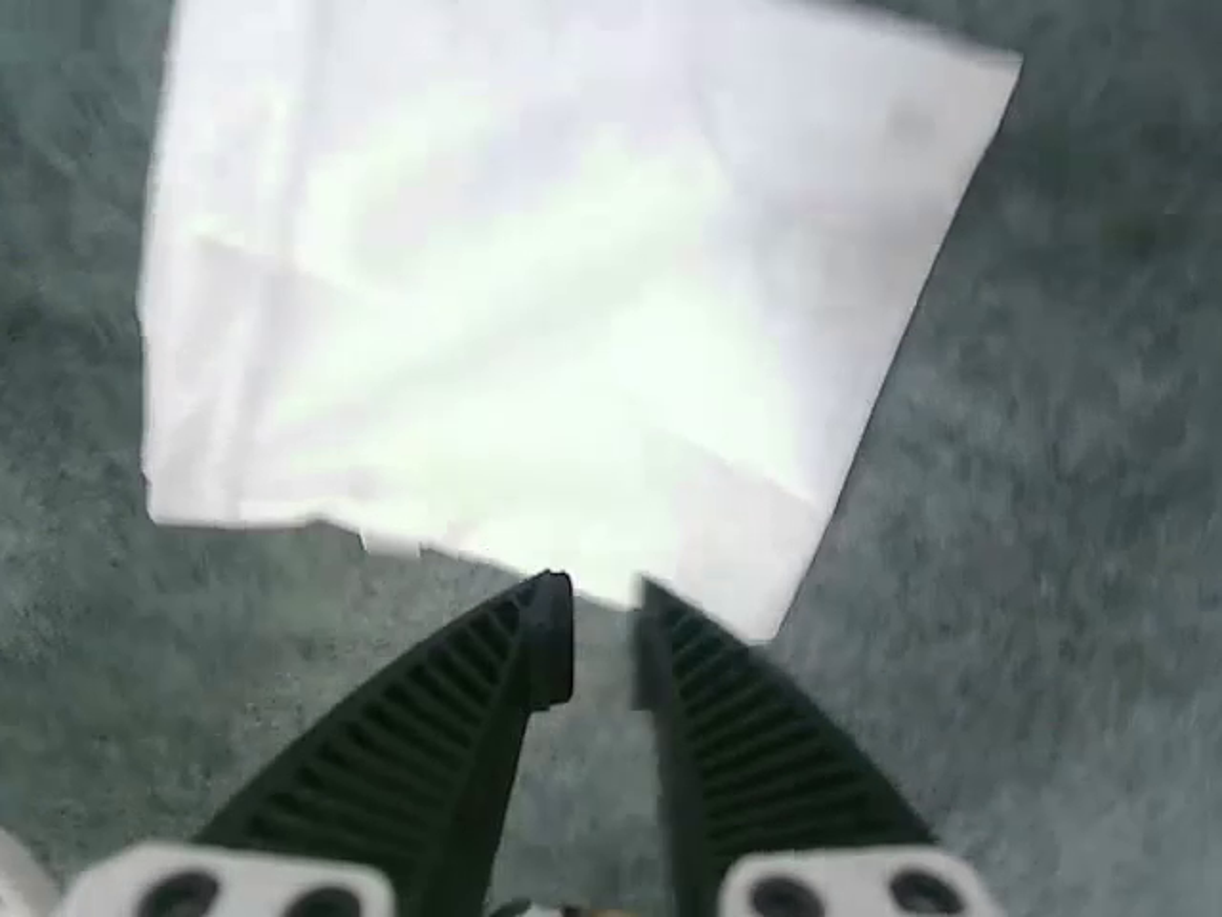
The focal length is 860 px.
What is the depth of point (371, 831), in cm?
8.1
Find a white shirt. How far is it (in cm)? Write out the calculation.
Location: (552, 304)
Endpoints: (147, 194), (898, 342)
Span in pixels = √((898 − 147)² + (342 − 194)²) = 765 px
Actual span ≈ 18.8 cm
Distance = focal length × actual span / span in pixels = 860 × 18.8 / 765 = 21.1 cm
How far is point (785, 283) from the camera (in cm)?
21.3
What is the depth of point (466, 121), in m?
0.203
